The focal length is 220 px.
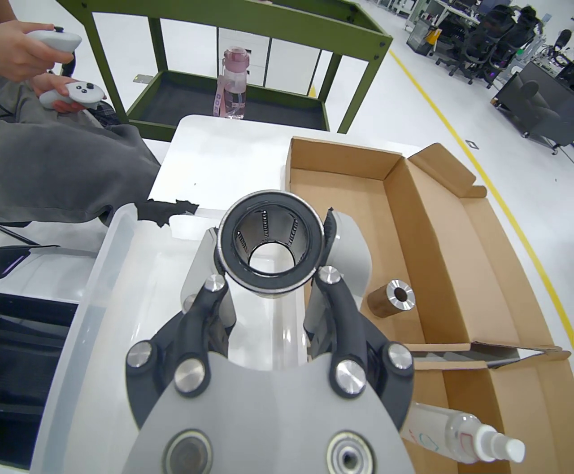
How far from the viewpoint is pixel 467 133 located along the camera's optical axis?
6.459 feet

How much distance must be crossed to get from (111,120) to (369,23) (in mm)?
766

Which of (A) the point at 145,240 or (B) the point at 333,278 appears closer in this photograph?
(B) the point at 333,278

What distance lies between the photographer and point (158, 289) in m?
0.280

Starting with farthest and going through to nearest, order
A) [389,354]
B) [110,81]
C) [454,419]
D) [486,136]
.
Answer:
[486,136], [110,81], [454,419], [389,354]

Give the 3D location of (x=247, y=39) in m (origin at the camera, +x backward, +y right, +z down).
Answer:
(-1.495, -0.224, -1.383)

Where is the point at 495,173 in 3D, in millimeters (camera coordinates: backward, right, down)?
(-1690, 1860, -482)

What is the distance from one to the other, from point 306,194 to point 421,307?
0.253 meters

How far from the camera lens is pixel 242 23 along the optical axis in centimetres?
41.7

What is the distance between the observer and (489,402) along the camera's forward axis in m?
0.204

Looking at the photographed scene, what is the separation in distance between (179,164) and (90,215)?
191 millimetres

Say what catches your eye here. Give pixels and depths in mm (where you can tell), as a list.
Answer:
- clear plastic bin (93, 280)
- ring-shaped metal linear bearing (278, 289)
- pink bottle (233, 85): 683 mm
- green cart (252, 27): 422 mm
- short steel cylinder (389, 297): 260 mm
- small white spray bottle (453, 437): 156 mm

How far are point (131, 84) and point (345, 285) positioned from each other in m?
2.155

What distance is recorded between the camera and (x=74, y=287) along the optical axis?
465 millimetres

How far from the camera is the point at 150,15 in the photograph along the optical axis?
41.2 cm

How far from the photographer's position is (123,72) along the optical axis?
63.20 inches

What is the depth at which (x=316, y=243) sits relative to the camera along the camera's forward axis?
106 mm

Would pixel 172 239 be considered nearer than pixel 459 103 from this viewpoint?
Yes
